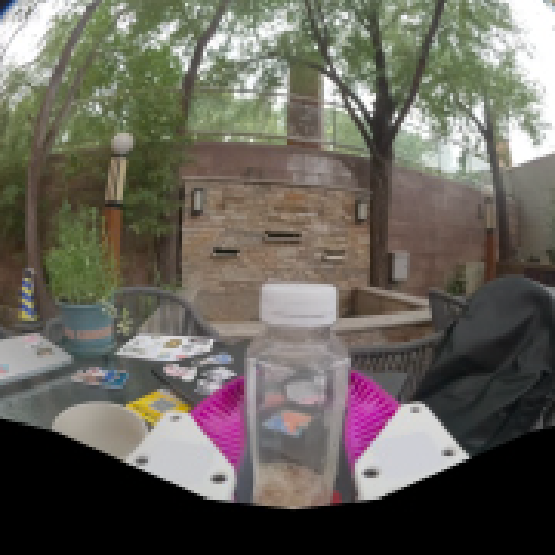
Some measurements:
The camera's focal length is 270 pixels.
distance camera to the spot at [248, 161] ... 2.97 m
the brick outdoor fireplace near [275, 229] distance to camera ... 3.14 m
the spot at [100, 155] distance to camera ... 2.17 m
direct distance the spot at [427, 245]–the brick outdoor fireplace near [275, 229] ... 2.09 m
the spot at [87, 171] z-depth ... 2.16 m
more distant: the spot at [90, 312] or the spot at [359, 186] ... The spot at [359, 186]
Distance (the spot at [359, 186], the spot at [90, 312]) ... 3.35 m
